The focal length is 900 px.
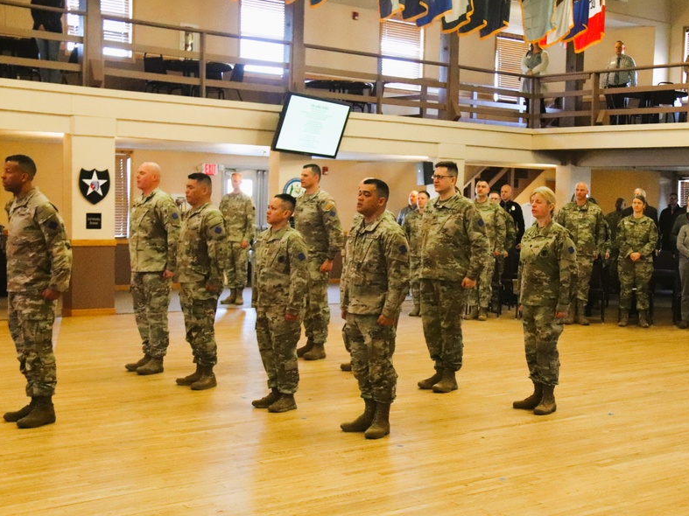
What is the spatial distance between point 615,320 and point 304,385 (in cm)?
613

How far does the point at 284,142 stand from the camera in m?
12.1

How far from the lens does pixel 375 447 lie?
519 cm

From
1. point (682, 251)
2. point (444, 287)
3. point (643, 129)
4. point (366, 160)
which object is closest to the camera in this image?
point (444, 287)

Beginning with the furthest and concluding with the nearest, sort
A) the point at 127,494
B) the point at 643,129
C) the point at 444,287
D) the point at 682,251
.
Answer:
the point at 643,129 > the point at 682,251 > the point at 444,287 > the point at 127,494

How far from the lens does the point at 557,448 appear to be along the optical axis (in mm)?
5238

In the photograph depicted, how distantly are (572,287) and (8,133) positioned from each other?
7768 millimetres

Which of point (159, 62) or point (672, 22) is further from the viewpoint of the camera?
point (672, 22)

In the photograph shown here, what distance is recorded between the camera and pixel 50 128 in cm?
1058

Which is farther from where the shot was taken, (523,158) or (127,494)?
(523,158)

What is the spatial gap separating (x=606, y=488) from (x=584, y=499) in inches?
9.4

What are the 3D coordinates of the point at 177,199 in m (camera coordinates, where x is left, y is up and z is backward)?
(2.60, 0.91, -14.09)

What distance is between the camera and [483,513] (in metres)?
4.08

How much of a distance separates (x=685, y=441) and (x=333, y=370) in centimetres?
305

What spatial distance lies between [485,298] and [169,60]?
5.17 m

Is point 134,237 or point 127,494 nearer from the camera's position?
point 127,494

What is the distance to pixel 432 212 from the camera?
6710 millimetres

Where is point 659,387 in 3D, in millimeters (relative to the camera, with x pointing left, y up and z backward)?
(-2538, -1040, -7130)

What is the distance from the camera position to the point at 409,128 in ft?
43.7

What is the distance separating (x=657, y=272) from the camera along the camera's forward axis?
12.2 m

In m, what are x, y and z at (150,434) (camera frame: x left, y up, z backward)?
(1.16, -1.06, -5.42)

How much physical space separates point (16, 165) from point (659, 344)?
22.6 feet

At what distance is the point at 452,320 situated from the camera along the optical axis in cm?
659
